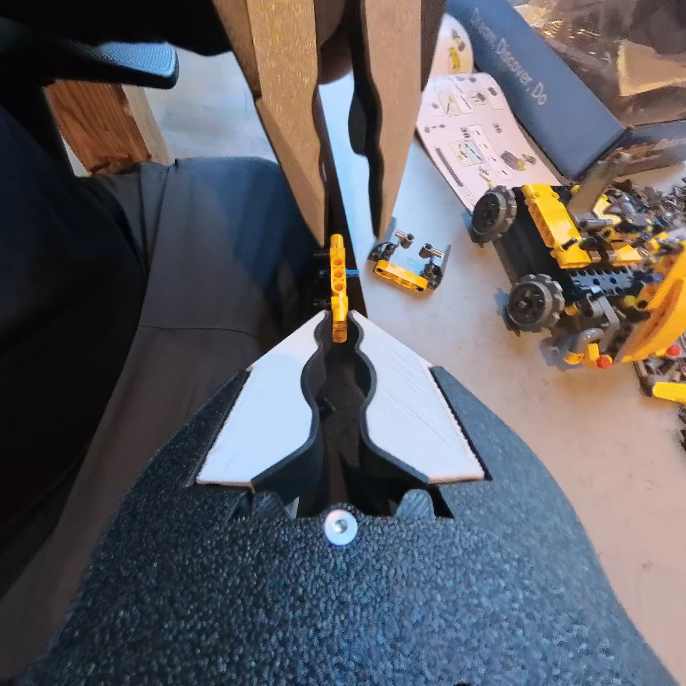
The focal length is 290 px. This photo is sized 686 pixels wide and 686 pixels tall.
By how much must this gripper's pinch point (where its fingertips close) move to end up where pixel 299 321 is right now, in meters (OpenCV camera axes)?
(-0.051, -0.012, 0.192)

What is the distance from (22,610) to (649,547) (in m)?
0.376

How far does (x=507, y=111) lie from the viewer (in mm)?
308

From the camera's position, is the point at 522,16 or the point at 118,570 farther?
the point at 522,16

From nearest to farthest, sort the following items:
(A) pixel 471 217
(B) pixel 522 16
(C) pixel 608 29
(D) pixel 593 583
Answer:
(D) pixel 593 583 → (A) pixel 471 217 → (C) pixel 608 29 → (B) pixel 522 16

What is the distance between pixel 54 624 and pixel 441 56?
0.575 metres

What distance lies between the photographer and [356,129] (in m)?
0.167

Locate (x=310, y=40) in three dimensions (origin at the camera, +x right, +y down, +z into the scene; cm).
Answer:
(-1.3, -11.6, 11.0)

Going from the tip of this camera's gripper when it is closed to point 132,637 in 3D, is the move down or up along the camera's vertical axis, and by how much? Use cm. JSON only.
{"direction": "down", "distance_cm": 5.5}

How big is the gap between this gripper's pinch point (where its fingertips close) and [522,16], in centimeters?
39.4

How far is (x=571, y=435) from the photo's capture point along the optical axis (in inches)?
7.50

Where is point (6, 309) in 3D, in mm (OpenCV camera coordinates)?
(-174, -17, 149)

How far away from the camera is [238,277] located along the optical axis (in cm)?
29.3

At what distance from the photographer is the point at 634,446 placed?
19.6 cm

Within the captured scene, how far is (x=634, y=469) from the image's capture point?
0.189 m

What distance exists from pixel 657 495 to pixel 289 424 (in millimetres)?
254

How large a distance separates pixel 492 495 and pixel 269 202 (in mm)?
353

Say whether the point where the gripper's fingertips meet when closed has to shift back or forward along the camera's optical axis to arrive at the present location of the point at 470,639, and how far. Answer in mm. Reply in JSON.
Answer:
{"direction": "back", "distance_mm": 113}

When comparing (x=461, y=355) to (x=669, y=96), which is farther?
(x=669, y=96)

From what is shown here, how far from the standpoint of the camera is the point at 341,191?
0.768 feet

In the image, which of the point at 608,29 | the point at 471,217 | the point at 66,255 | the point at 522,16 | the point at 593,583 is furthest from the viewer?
the point at 522,16

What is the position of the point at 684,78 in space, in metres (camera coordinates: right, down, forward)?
(0.296, -0.229, 0.249)

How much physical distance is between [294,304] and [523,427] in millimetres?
254

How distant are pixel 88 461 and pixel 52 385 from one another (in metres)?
0.060

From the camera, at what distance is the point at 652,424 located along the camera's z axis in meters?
0.205

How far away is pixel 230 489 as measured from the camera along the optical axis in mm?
62

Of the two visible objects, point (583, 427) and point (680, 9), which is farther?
point (680, 9)
